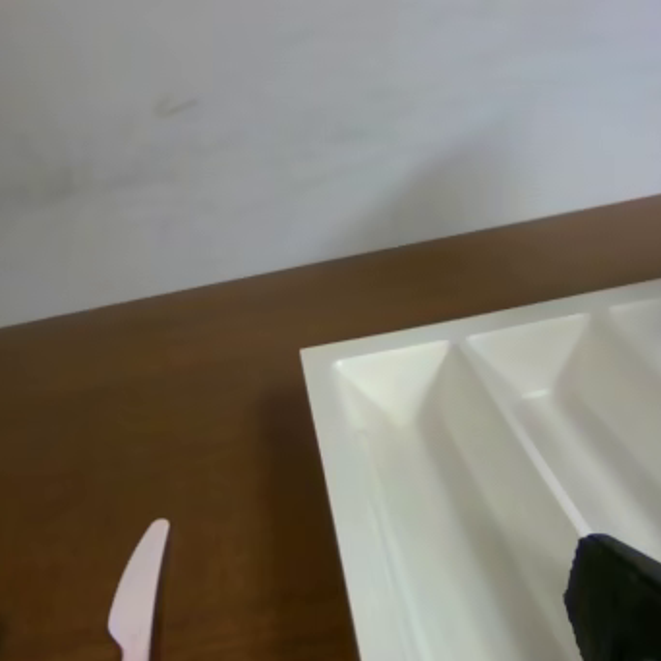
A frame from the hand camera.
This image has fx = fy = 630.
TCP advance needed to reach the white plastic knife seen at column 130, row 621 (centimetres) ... 14.0
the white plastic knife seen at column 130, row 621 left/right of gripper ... left
